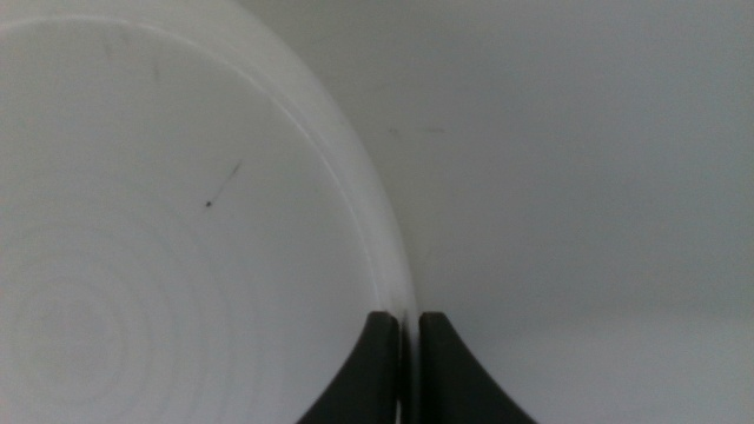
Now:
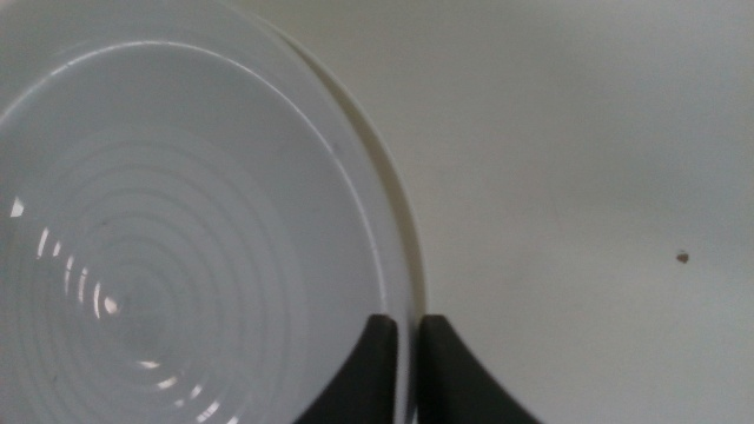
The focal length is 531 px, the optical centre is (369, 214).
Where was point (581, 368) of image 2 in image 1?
out of view
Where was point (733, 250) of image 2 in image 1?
out of view
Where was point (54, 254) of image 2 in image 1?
out of view
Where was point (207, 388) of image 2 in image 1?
out of view
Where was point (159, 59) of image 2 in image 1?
out of view
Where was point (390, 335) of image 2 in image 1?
on the gripper
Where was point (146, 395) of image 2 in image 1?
out of view
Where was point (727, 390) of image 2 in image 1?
out of view
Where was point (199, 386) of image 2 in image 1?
out of view
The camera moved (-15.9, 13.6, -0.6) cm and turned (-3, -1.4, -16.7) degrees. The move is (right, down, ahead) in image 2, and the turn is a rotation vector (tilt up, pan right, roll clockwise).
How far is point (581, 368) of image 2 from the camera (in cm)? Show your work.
Same point in image 1: out of view, so can't triangulate
Depth ≈ 15.0 cm
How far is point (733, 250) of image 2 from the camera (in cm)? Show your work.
Same point in image 1: out of view, so can't triangulate
Depth ≈ 14.3 cm
